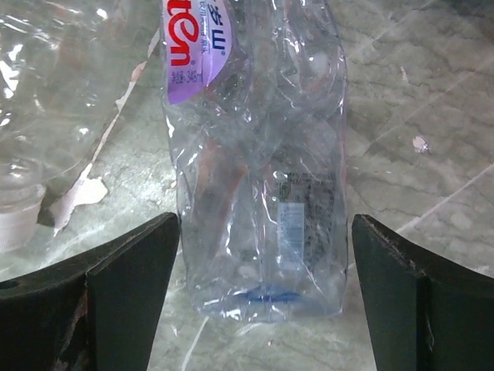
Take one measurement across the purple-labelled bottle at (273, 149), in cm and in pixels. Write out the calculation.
Real size ≈ 7.4 cm
Opposite edges: (170, 151), (343, 149)
Apparent size = √((343 − 170)² + (151 − 149)²) = 173 px
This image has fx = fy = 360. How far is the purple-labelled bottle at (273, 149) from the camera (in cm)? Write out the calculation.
Depth = focal length × real size / apparent size = 360 × 7.4 / 173 = 15.4 cm
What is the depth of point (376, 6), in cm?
14.4
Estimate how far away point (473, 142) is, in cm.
15.4
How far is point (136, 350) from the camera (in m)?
0.107
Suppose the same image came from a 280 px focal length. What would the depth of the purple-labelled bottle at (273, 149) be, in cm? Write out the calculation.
Depth = focal length × real size / apparent size = 280 × 7.4 / 173 = 12.0 cm
